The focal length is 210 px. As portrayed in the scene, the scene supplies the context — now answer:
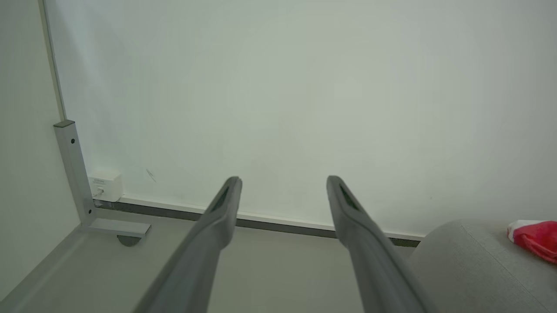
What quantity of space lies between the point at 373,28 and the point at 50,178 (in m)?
0.877

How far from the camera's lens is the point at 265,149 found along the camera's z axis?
684mm

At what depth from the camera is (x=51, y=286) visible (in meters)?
0.499

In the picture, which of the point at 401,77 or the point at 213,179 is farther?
the point at 213,179

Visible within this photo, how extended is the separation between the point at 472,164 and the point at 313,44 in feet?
2.315

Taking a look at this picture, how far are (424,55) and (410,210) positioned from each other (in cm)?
55.2

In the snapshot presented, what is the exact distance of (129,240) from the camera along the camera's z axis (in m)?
0.641

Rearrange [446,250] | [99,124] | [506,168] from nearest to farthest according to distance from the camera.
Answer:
1. [446,250]
2. [99,124]
3. [506,168]

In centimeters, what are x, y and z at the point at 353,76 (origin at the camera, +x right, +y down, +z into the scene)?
(20.9, -25.4, 59.2)

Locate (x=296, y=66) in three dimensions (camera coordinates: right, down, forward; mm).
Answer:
(48, -274, 576)

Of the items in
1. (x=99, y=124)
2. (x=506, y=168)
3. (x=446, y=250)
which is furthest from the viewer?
(x=506, y=168)

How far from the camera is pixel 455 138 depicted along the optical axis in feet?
2.256

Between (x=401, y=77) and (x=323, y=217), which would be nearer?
(x=401, y=77)

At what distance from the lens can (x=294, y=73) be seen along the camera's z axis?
584 millimetres

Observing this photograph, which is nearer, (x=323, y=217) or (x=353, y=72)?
(x=353, y=72)

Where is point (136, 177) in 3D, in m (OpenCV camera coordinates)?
(-0.486, 0.038, 0.712)

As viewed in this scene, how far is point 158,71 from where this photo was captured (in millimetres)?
568

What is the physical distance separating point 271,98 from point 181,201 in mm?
490

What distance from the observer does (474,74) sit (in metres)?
0.595

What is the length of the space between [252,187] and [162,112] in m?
0.363

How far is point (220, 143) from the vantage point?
0.669 m

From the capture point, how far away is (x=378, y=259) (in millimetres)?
66

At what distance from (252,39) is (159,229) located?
0.682m
